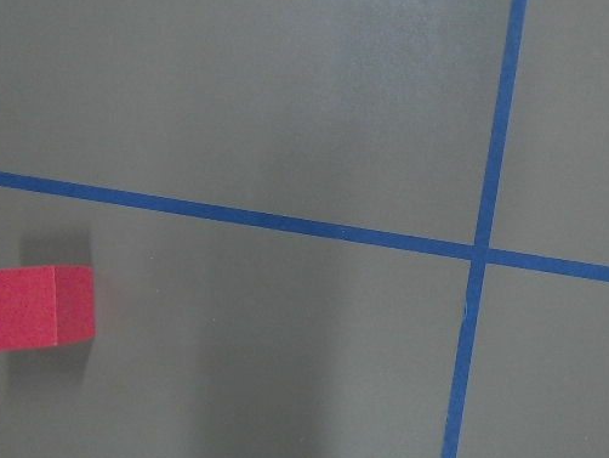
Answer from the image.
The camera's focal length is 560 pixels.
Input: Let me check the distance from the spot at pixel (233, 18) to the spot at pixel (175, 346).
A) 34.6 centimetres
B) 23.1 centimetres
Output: B) 23.1 centimetres
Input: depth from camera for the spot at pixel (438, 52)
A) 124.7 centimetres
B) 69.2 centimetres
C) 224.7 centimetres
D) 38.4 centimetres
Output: D) 38.4 centimetres
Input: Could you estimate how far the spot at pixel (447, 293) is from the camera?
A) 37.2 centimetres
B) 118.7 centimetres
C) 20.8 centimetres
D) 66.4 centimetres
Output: A) 37.2 centimetres
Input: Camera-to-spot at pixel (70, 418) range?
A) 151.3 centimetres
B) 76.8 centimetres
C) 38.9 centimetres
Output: C) 38.9 centimetres
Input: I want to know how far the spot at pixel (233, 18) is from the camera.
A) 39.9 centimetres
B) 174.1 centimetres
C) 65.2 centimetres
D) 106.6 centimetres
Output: A) 39.9 centimetres
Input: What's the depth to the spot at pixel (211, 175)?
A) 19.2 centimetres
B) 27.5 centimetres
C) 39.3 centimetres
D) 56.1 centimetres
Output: C) 39.3 centimetres
